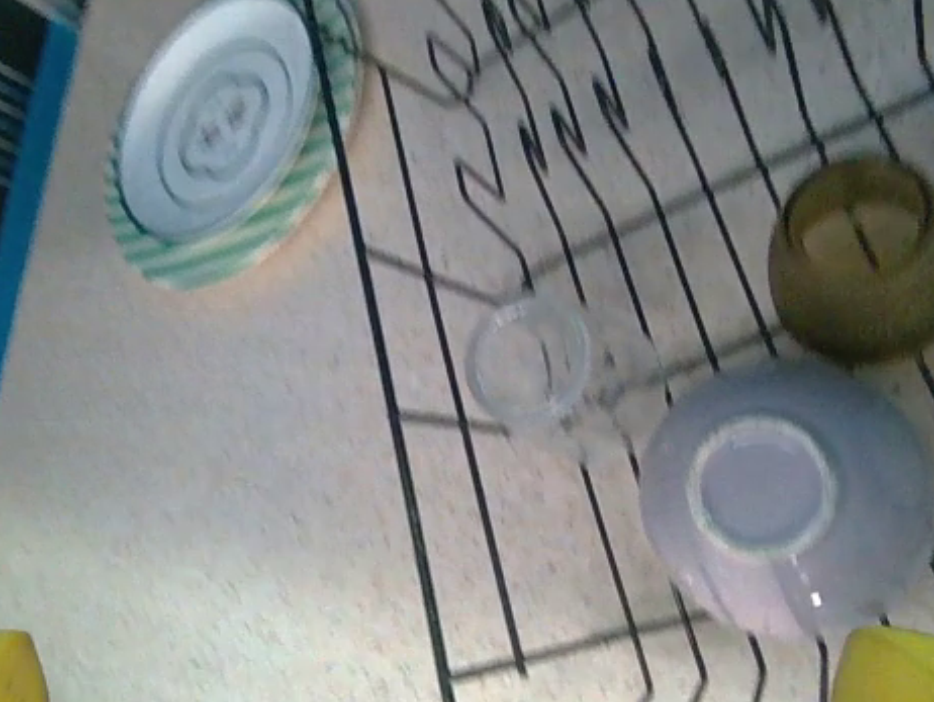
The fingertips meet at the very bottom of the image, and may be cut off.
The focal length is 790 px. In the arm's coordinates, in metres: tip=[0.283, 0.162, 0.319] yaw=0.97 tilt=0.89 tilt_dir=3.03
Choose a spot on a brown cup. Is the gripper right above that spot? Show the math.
Brown cup: pixel (870, 247)
Spot straight below the gripper: (773, 632)
Gap right in the picture: about 0.055 m
Gap up in the picture: about 0.130 m
Picture right, in the arm's axes = (cos(yaw), sin(yaw)) = (cos(0.97), sin(0.97)) = (0.565, 0.825)
Picture up, in the arm's axes = (-sin(yaw), cos(yaw)) = (-0.825, 0.565)
Move = gap right * picture right + gap up * picture up = 0.055 * (0.565, 0.825) + 0.130 * (-0.825, 0.565) = (-0.076, 0.119) m
Target = tip + move = (0.283, 0.162) + (-0.076, 0.119) = (0.207, 0.281) m
Length of the move = sqrt((-0.076)^2 + 0.119^2) = 0.141 m
Lined up (within 0.02 m)? 0.141 >= 0.02, so no
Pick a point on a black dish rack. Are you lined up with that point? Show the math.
Black dish rack: pixel (613, 67)
Spot straight below the gripper: (773, 632)
Gap right in the picture: about -0.053 m
Gap up in the picture: about 0.309 m
Picture right, in the arm's axes = (cos(yaw), sin(yaw)) = (cos(0.97), sin(0.97)) = (0.565, 0.825)
Picture up, in the arm's axes = (-sin(yaw), cos(yaw)) = (-0.825, 0.565)
Move = gap right * picture right + gap up * picture up = -0.053 * (0.565, 0.825) + 0.309 * (-0.825, 0.565) = (-0.285, 0.131) m
Target = tip + move = (0.283, 0.162) + (-0.285, 0.131) = (-0.002, 0.293) m
Length of the move = sqrt((-0.285)^2 + 0.131^2) = 0.314 m
Lined up (within 0.02 m)? 0.314 >= 0.02, so no
